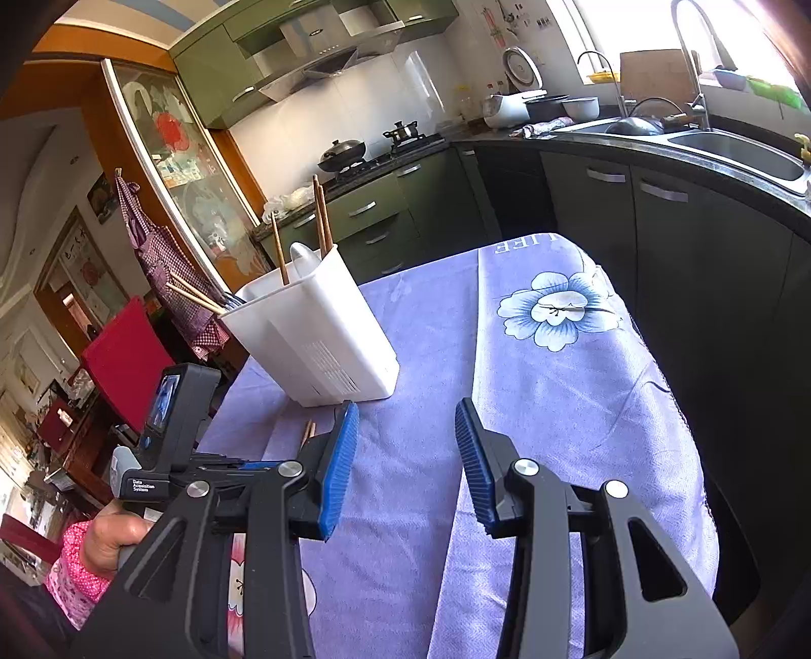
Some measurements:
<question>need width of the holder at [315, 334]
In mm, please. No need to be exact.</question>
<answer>Probably around 182 mm.</answer>
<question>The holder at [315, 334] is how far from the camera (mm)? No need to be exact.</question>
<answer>Roughly 272 mm from the viewpoint.</answer>
